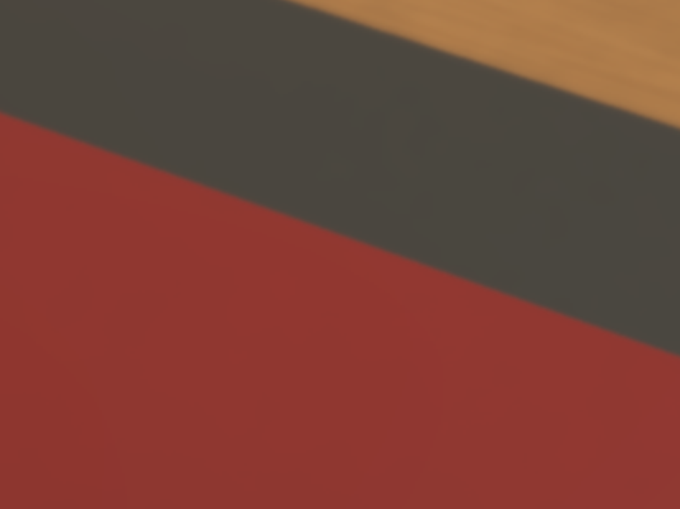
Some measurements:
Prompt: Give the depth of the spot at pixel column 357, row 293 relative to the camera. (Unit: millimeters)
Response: About 336 mm.

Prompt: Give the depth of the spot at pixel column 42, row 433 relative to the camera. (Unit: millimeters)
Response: About 304 mm.

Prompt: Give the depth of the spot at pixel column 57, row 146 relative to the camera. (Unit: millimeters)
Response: About 363 mm.

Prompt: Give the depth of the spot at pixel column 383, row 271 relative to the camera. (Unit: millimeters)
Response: About 341 mm.

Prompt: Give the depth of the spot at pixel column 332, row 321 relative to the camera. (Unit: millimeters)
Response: About 330 mm.

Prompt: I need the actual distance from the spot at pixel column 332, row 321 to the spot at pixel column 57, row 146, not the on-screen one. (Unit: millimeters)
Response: I'd say 74 mm.

